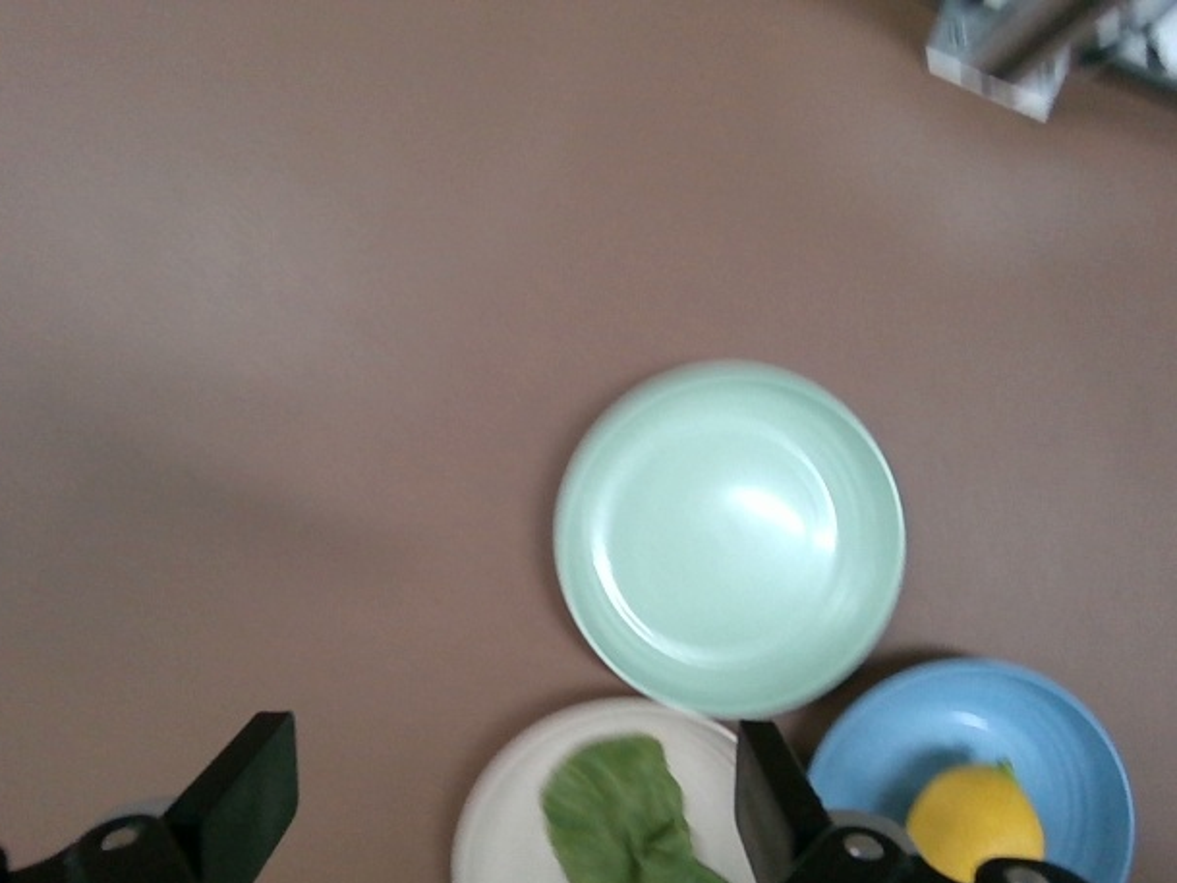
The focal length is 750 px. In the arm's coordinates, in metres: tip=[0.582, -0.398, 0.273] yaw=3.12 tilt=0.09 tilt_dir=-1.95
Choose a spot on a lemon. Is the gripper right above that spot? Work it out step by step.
Lemon: at (973, 816)
Spot straight below the gripper: (533, 577)
Gap right in the picture ≈ 0.238 m
Gap up in the picture ≈ -0.131 m
Picture right, in the arm's axes = (cos(yaw), sin(yaw)) = (cos(3.12), sin(3.12)) = (-1.000, 0.022)
Picture up, in the arm's axes = (-sin(yaw), cos(yaw)) = (-0.022, -1.000)
Move = gap right * picture right + gap up * picture up = 0.238 * (-1.000, 0.022) + (-0.131) * (-0.022, -1.000) = (-0.235, 0.136) m
Goal = tip + move = (0.582, -0.398) + (-0.235, 0.136) = (0.347, -0.262) m
Distance to move = sqrt((-0.235)^2 + 0.136^2) = 0.272 m
Lined up (within 0.02 m)? 0.272 >= 0.02, so no
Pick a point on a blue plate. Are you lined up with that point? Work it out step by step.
Blue plate: at (947, 713)
Spot straight below the gripper: (533, 577)
Gap right in the picture ≈ 0.246 m
Gap up in the picture ≈ -0.088 m
Picture right, in the arm's axes = (cos(yaw), sin(yaw)) = (cos(3.12), sin(3.12)) = (-1.000, 0.022)
Picture up, in the arm's axes = (-sin(yaw), cos(yaw)) = (-0.022, -1.000)
Move = gap right * picture right + gap up * picture up = 0.246 * (-1.000, 0.022) + (-0.088) * (-0.022, -1.000) = (-0.244, 0.093) m
Goal = tip + move = (0.582, -0.398) + (-0.244, 0.093) = (0.338, -0.305) m
Distance to move = sqrt((-0.244)^2 + 0.093^2) = 0.261 m
Lined up (within 0.02 m)? 0.261 >= 0.02, so no
